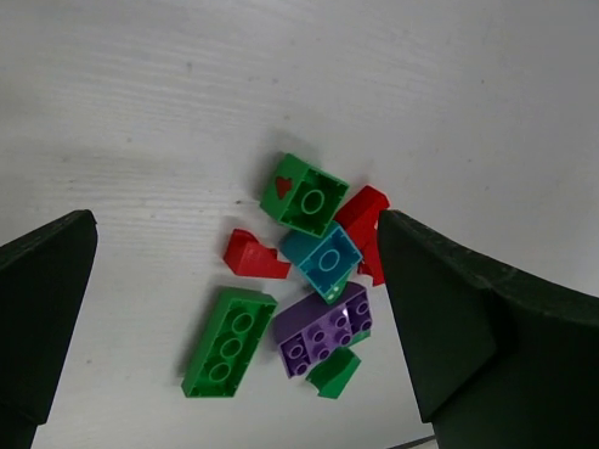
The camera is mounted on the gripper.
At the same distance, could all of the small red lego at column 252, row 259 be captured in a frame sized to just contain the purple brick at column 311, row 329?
yes
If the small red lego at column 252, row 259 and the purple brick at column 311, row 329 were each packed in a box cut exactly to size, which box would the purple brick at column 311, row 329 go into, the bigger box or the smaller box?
the bigger box
